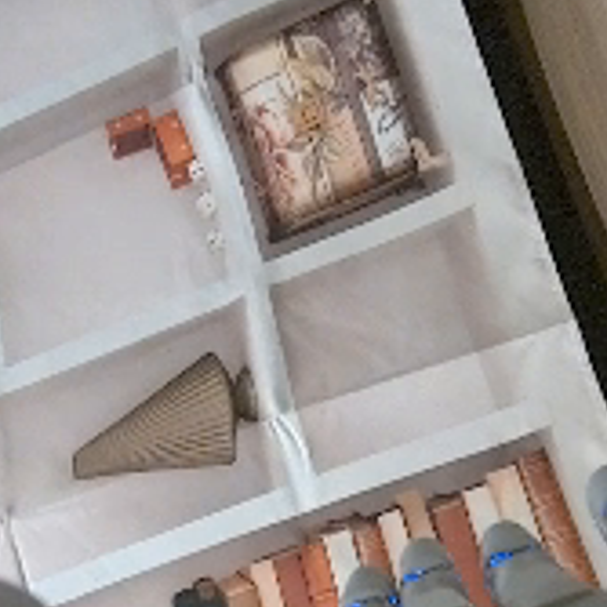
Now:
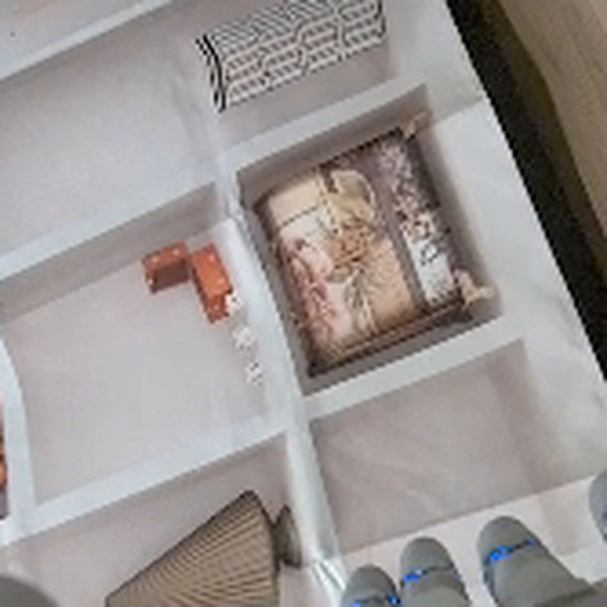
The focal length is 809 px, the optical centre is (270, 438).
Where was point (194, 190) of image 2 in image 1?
[157, 55]
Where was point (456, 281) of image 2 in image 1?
[412, 150]
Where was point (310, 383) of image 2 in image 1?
[271, 249]
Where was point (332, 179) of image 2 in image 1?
[293, 45]
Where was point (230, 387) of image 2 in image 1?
[192, 252]
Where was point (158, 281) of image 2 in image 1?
[121, 147]
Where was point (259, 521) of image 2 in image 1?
[220, 380]
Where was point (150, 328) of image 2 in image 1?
[114, 194]
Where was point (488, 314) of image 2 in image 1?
[441, 182]
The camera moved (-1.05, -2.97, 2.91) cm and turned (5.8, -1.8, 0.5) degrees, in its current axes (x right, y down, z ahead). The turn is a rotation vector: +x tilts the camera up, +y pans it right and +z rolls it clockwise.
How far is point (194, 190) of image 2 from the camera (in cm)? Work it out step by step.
Match in image 1: (157, 55)
Lens distortion: small, but non-square pixels can throw off triangulation
Depth ≈ 59.6 cm
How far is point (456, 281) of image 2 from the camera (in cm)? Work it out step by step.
Match in image 1: (412, 150)
Lens distortion: small, but non-square pixels can throw off triangulation
Depth ≈ 52.9 cm
